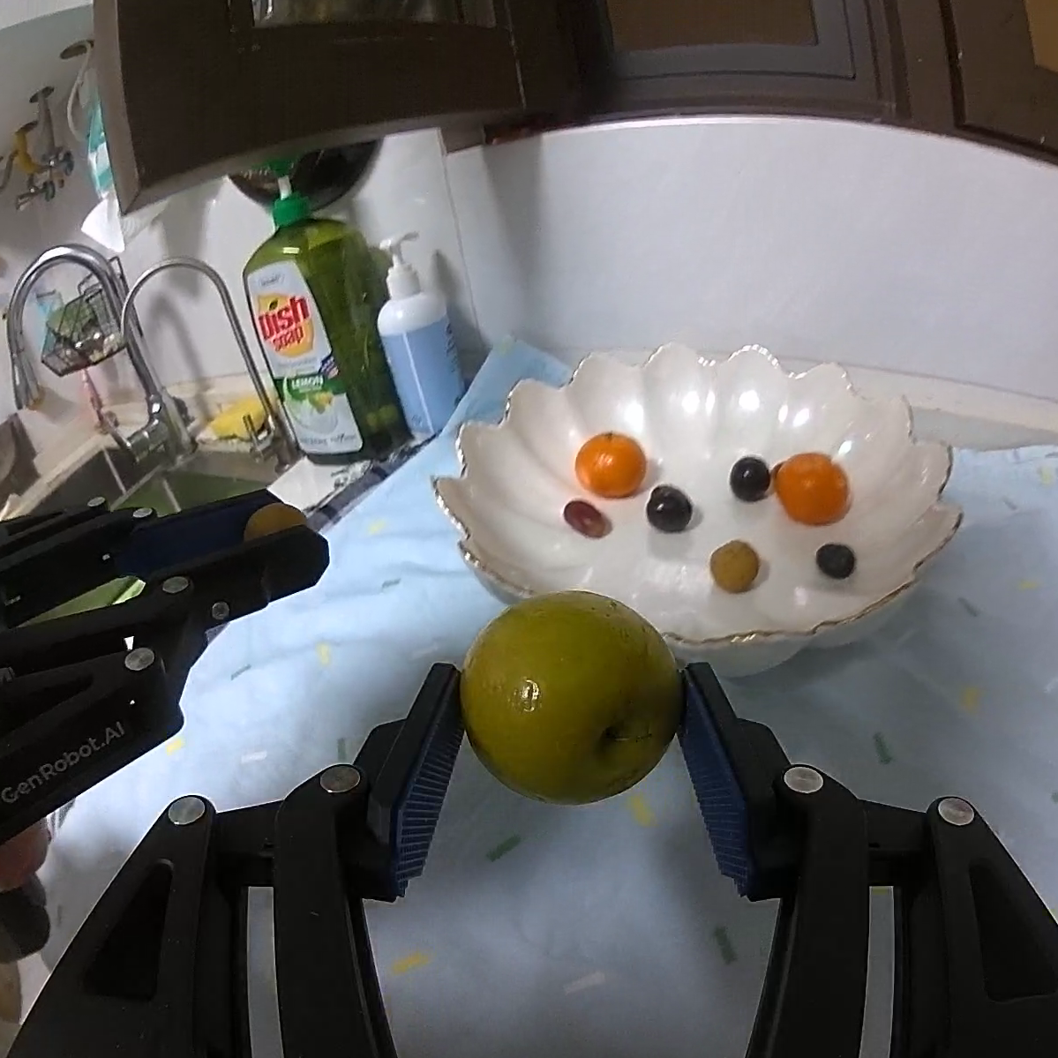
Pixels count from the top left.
Question: Give a pixel on a brown fruit, and its distance along the optical axis in cm. Not visible? Then just say "null".
Answer: (x=276, y=521), 14.5 centimeters

Question: At which pixel can you see the bowl, and how far away, in cm? Not visible? Then just say "null".
Answer: (x=905, y=451), 27.4 centimeters

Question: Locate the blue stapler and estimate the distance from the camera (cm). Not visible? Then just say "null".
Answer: null

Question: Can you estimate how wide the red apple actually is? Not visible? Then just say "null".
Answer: null

Question: To pick up the green apple, how wide is it across? Not visible? Then just say "null".
Answer: About 4.5 centimeters

